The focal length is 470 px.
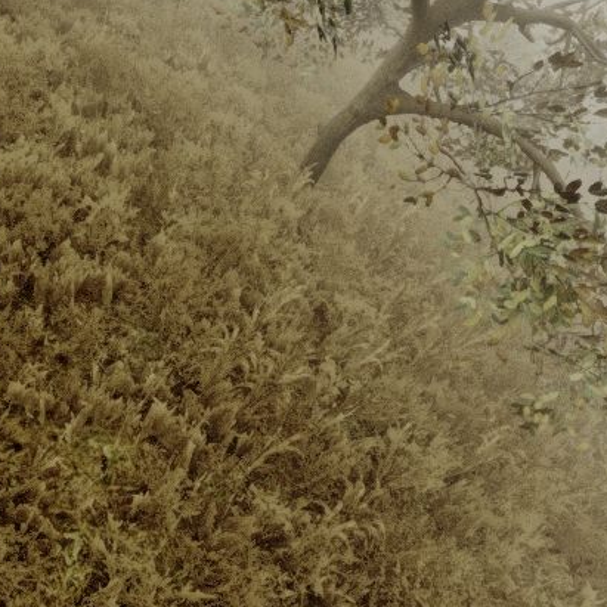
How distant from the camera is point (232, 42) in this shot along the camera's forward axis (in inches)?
283

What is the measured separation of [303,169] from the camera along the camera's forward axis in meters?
5.76

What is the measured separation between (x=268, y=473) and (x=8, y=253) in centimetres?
235

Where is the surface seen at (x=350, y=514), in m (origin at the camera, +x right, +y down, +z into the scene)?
(0.27, 1.22, 2.93)

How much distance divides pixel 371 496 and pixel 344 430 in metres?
0.90

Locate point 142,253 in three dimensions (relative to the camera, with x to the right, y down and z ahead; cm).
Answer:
(-146, -47, 419)

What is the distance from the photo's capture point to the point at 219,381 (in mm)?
3501

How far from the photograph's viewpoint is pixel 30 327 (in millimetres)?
3157

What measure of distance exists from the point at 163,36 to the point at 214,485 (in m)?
6.36

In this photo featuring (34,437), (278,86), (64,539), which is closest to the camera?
(64,539)

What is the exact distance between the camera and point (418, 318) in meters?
5.21

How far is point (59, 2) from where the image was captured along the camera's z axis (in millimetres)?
5765

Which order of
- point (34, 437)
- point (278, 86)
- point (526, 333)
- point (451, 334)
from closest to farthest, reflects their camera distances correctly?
1. point (34, 437)
2. point (451, 334)
3. point (526, 333)
4. point (278, 86)

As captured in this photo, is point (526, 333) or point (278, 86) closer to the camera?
point (526, 333)

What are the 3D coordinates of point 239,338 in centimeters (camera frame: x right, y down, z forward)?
(-44, 23, 328)

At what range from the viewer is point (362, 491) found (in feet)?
10.2

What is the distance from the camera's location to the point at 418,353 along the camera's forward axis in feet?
15.1

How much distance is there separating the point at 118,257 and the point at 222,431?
1.66m

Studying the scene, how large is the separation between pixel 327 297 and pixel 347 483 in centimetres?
212

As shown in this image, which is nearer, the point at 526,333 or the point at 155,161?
the point at 155,161

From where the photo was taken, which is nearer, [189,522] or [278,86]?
[189,522]

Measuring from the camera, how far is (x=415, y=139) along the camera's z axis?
424 inches

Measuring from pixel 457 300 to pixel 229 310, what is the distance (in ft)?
10.5
